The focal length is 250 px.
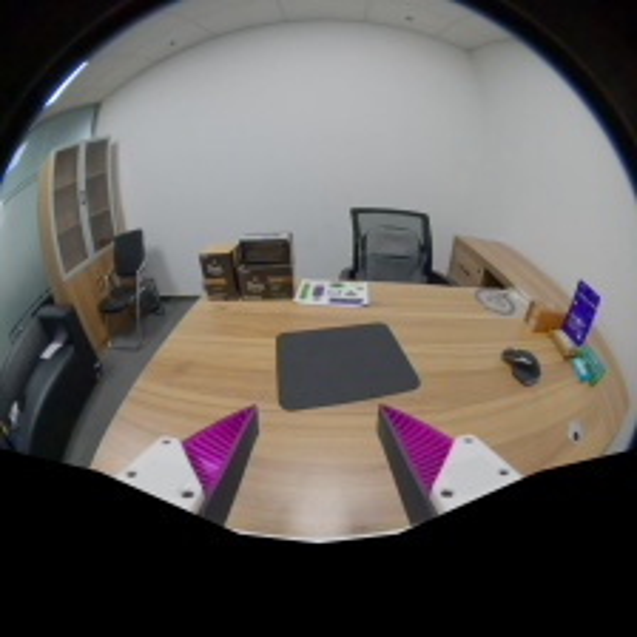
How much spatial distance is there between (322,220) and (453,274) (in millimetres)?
979

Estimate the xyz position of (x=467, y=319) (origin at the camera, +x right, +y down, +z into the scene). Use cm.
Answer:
(40.5, 0.7, 59.1)

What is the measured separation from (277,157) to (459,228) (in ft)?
4.773

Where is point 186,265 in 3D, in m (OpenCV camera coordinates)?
(-1.178, -0.458, 1.957)

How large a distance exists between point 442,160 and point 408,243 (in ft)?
3.158

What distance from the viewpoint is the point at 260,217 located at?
5.642 feet

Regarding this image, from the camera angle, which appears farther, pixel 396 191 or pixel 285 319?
pixel 396 191

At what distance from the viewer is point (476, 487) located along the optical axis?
5.9 cm

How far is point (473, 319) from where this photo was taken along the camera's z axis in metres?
0.590

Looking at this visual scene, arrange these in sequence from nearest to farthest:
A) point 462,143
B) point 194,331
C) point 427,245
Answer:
point 194,331 → point 427,245 → point 462,143

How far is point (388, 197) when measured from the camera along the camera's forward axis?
1.575 metres

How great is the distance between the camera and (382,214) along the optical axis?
3.796 feet

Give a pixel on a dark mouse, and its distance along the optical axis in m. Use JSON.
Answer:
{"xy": [521, 362], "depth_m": 0.396}

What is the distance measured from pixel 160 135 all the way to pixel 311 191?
1.456 m

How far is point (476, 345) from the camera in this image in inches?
19.75

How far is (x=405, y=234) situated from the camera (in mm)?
1057

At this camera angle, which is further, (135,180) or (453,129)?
(135,180)

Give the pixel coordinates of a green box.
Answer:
(587,365)

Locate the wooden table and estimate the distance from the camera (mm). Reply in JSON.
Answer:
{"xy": [257, 314], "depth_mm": 627}

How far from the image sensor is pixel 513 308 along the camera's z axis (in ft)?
2.065
